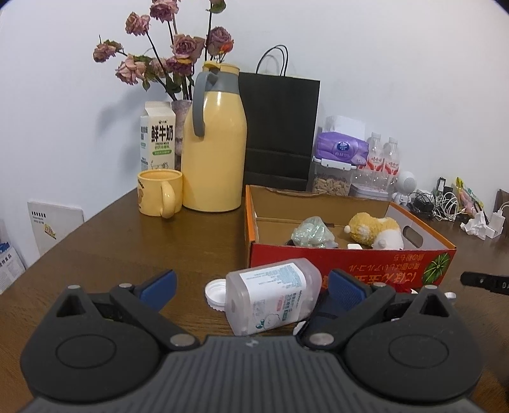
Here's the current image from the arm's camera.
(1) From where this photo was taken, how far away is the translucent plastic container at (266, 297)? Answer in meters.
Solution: 0.19 meters
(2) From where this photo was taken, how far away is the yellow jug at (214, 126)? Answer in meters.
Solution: 0.43 meters
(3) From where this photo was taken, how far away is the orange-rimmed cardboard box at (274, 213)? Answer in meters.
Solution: 0.48 meters
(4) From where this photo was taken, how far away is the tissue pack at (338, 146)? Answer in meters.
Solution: 0.56 meters
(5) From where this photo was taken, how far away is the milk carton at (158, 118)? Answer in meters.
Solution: 0.50 meters
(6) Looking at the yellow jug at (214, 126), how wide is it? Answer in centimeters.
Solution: 13 centimeters
